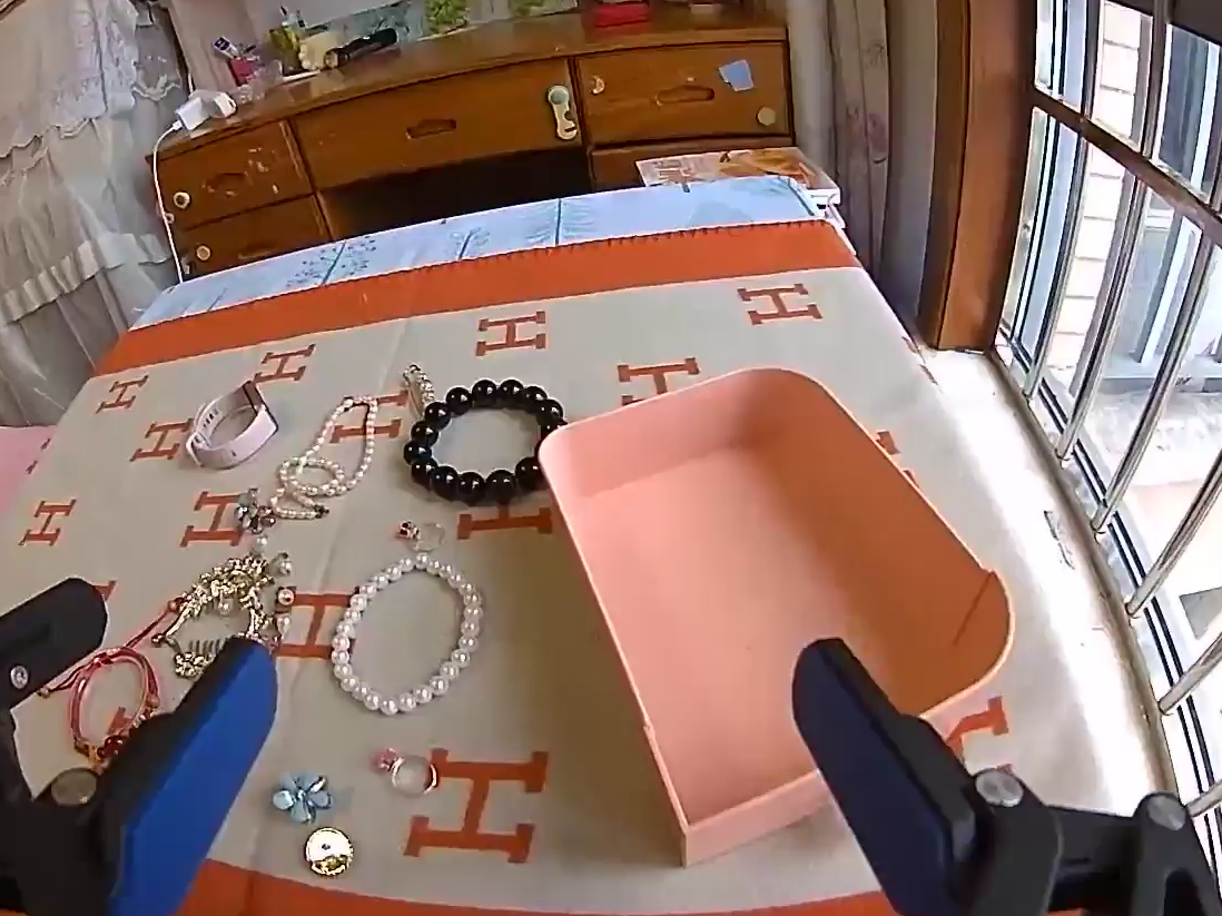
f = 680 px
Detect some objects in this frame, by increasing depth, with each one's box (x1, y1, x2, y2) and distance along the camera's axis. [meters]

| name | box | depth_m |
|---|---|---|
| round gold button | [303, 827, 354, 878] | 0.214 |
| ring | [374, 749, 440, 797] | 0.236 |
| white pearl bracelet | [331, 552, 482, 716] | 0.261 |
| pink plastic tray | [541, 368, 1012, 863] | 0.290 |
| black bead bracelet | [403, 378, 564, 504] | 0.328 |
| wooden desk | [159, 10, 791, 274] | 1.008 |

